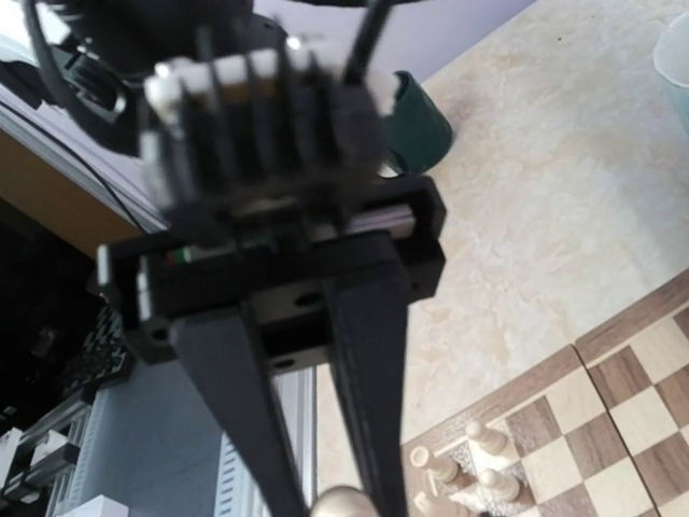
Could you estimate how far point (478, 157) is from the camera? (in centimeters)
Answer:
54.6 centimeters
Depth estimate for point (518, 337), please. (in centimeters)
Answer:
38.9 centimeters
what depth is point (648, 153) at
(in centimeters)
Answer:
39.5 centimeters
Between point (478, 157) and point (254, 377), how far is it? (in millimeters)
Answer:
464 millimeters
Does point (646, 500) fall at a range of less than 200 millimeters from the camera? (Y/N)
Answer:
N
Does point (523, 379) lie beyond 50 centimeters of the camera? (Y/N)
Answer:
N
